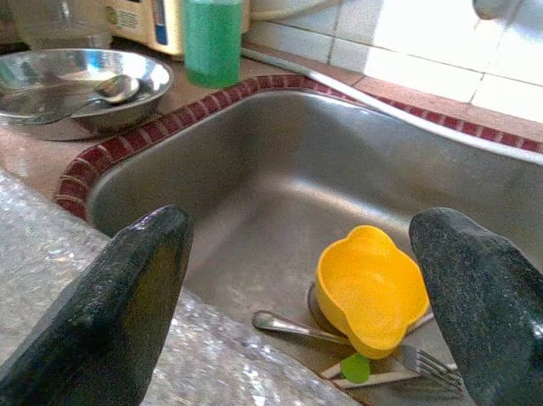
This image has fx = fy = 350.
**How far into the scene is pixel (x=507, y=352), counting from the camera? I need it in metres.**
0.06 metres

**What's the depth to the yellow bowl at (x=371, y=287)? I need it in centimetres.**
34 centimetres

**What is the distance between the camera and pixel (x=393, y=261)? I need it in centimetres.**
35 centimetres

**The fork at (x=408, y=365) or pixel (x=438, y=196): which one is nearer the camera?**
The fork at (x=408, y=365)

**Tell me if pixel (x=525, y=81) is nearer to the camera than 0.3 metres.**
No

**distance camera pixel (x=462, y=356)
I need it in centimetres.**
8 centimetres

